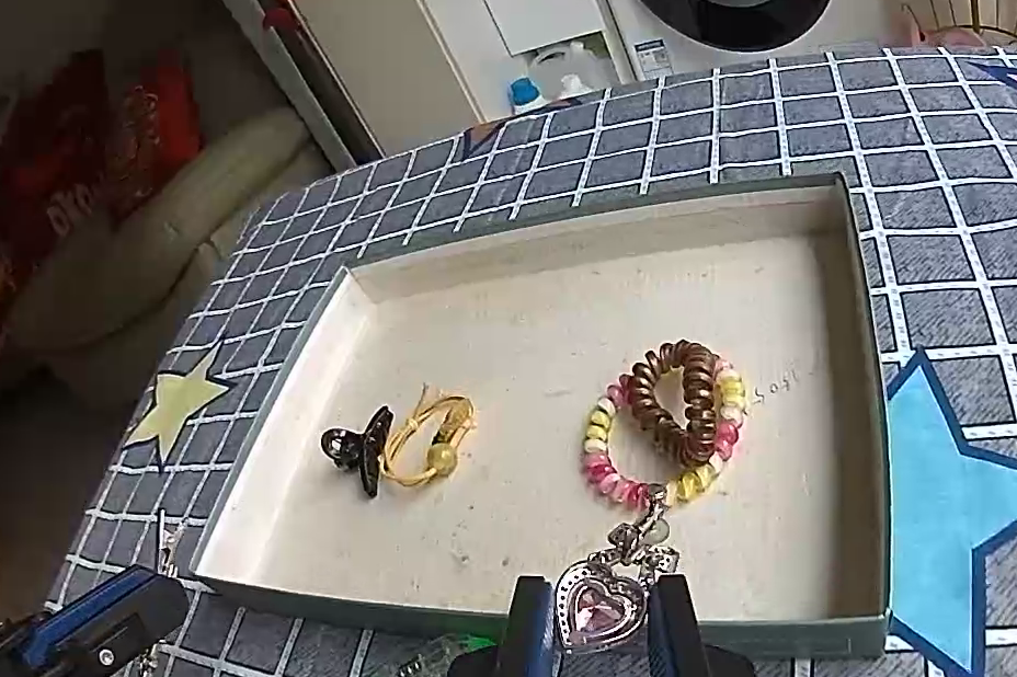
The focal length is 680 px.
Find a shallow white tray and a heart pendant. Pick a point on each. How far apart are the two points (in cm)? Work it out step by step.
Shallow white tray: at (525, 321), depth ≈ 33.6 cm
Heart pendant: at (598, 608), depth ≈ 13.6 cm
Difference across the image ≈ 9.8 cm
Depth difference = 33.6 − 13.6 = 20.0 cm
Straight-line distance = √(difference across the image² + depth difference²) = √(9.8² + 20.0²) = 22.3 cm
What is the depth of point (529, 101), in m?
1.37
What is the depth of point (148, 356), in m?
1.25
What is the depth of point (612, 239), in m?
0.33
